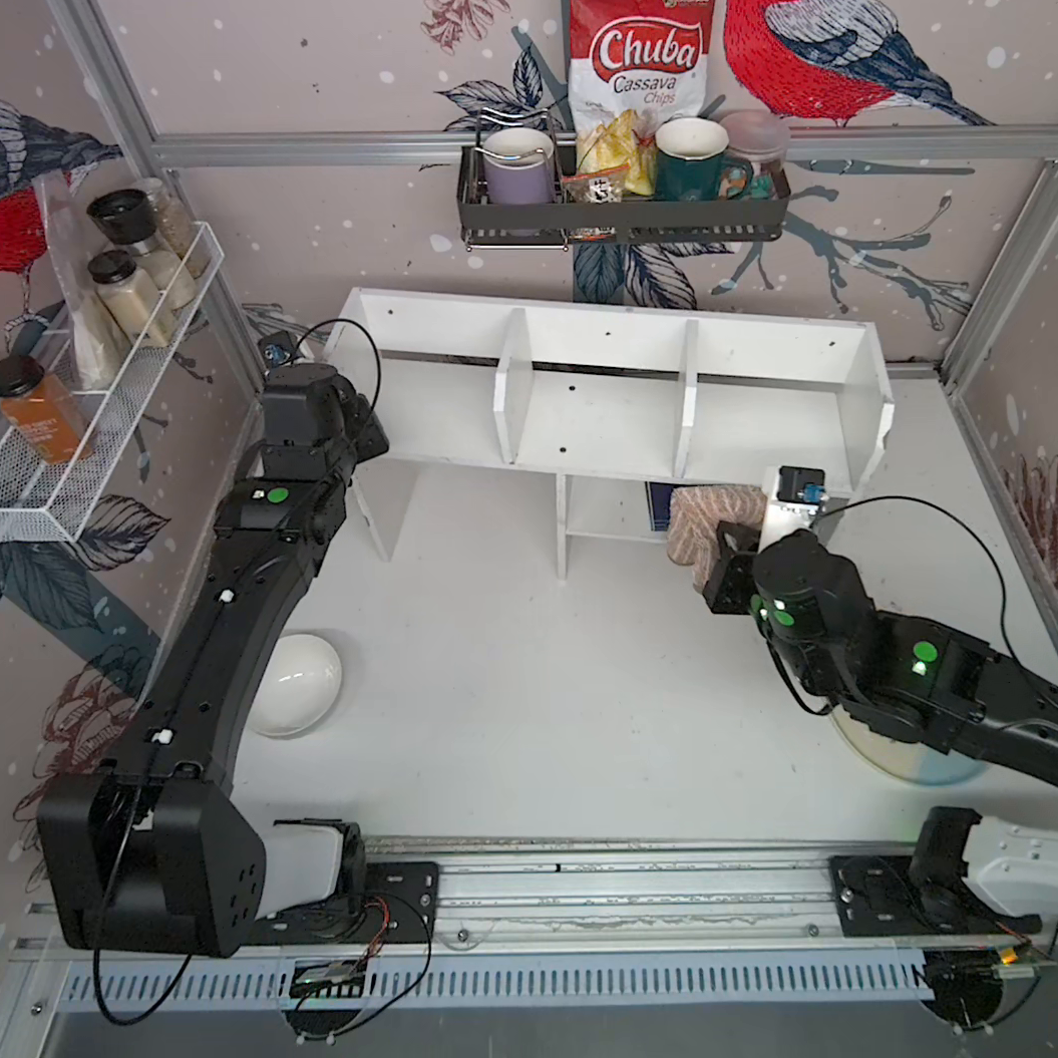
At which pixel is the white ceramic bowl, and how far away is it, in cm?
(303, 684), 87.8 cm
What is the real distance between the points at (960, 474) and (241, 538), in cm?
101.8
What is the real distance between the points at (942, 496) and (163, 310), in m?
1.06
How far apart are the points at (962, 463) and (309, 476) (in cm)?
97.0
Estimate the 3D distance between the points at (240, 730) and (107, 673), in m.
0.55
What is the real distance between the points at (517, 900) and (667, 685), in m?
0.28
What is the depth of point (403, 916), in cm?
73.2
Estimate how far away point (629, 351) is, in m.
0.85
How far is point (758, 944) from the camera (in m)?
0.73
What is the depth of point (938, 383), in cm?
125.3
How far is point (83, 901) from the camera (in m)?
0.40
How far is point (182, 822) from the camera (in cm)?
38.8
